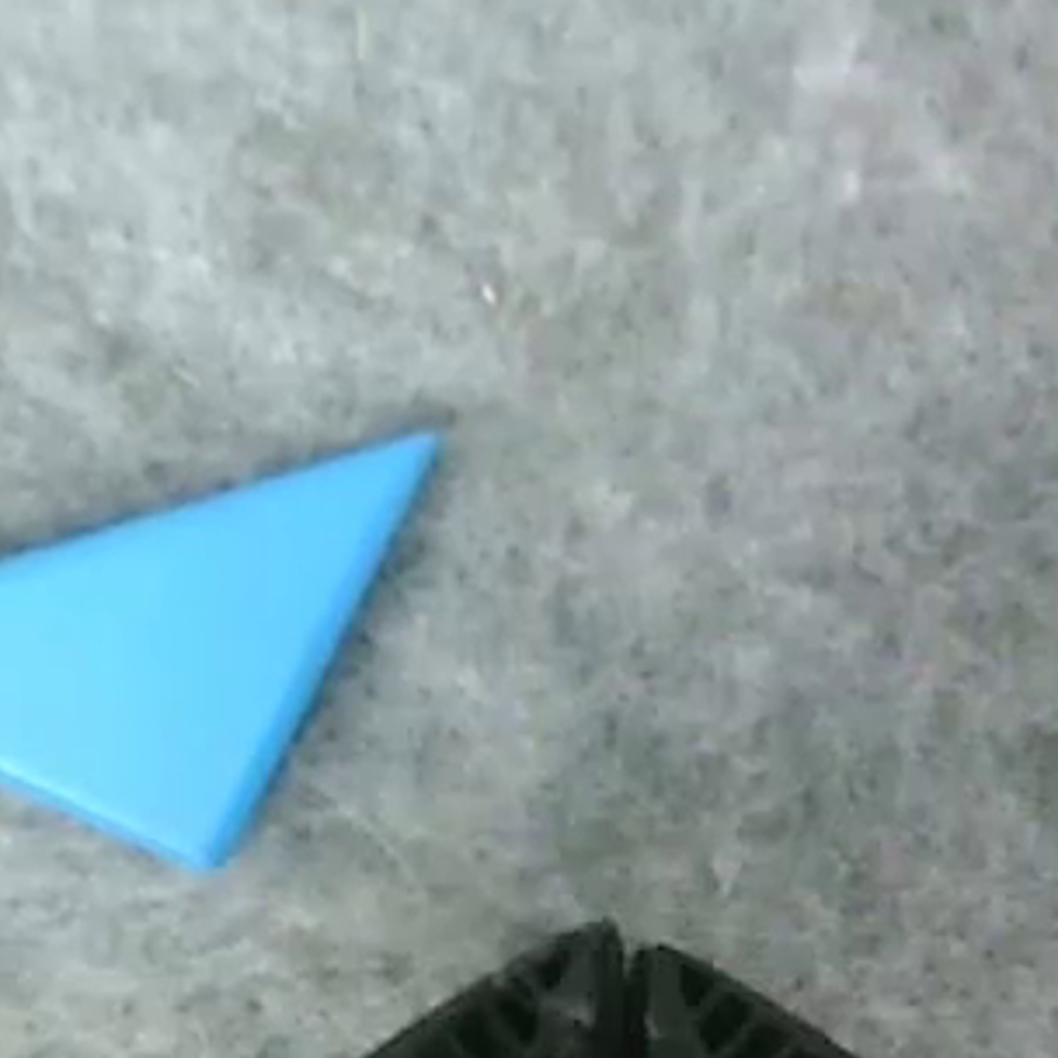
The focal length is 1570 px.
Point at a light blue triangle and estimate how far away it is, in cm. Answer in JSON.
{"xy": [123, 676], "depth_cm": 10.6}
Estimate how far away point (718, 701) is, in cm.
12.0
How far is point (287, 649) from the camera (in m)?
0.107
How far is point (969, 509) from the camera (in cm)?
12.0
